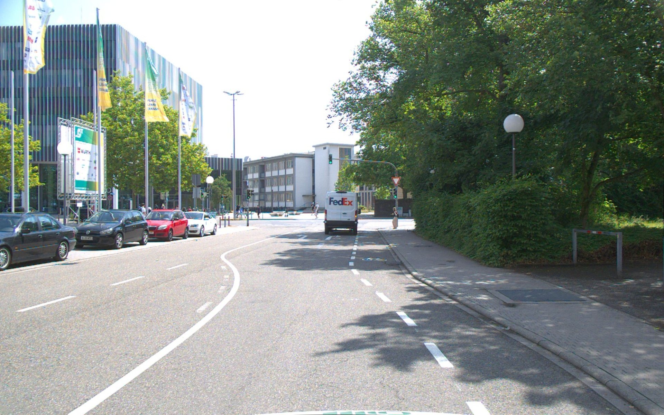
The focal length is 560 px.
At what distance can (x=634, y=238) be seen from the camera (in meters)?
14.2

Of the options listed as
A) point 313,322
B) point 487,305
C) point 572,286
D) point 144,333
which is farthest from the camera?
point 572,286

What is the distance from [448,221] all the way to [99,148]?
1787cm

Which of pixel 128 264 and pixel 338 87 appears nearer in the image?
pixel 128 264

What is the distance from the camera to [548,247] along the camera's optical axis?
46.9 ft

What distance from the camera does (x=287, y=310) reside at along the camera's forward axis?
852 centimetres

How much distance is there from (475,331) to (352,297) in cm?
309

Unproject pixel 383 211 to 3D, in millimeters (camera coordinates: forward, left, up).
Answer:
(79265, -6487, -1043)

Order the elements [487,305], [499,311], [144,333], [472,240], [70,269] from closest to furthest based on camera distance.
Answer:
[144,333], [499,311], [487,305], [70,269], [472,240]

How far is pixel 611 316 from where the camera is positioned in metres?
7.56

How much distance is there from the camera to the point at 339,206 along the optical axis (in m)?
33.4

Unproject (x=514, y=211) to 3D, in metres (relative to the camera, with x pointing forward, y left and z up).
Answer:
(14.04, -4.44, -0.17)

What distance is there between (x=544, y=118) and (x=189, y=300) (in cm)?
1346

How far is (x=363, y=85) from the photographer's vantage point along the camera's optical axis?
3591cm

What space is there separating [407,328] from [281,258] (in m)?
10.5

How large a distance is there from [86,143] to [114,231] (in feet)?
24.1

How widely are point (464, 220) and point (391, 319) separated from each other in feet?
36.9

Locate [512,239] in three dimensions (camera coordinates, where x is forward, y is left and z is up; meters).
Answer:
(14.37, -4.49, -0.86)

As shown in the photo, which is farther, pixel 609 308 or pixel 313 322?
pixel 609 308

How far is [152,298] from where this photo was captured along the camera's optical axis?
31.1ft

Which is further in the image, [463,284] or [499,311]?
[463,284]

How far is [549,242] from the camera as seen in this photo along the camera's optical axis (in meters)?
15.5

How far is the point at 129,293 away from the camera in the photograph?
1000cm
